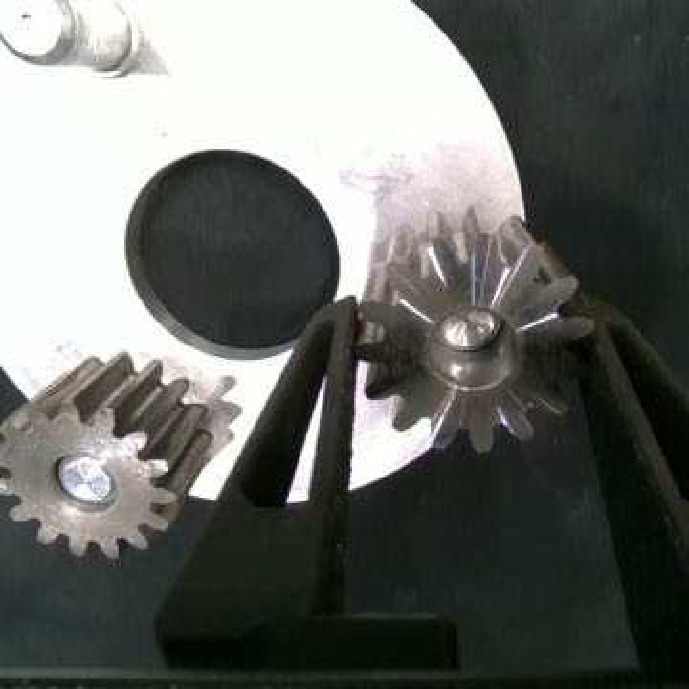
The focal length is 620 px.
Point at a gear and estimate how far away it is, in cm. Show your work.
Position in the image: (106, 448)
Endpoints: (39, 540), (160, 368)
Size in the image = √((160 − 39)² + (540 − 368)²) = 210 px
Actual size ≈ 4.7 cm
Distance = focal length × actual size ÷ size in the image = 620 × 4.7 ÷ 210 = 13.9 cm
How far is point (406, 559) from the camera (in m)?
0.186
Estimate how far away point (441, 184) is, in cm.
13.8
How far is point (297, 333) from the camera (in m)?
0.159
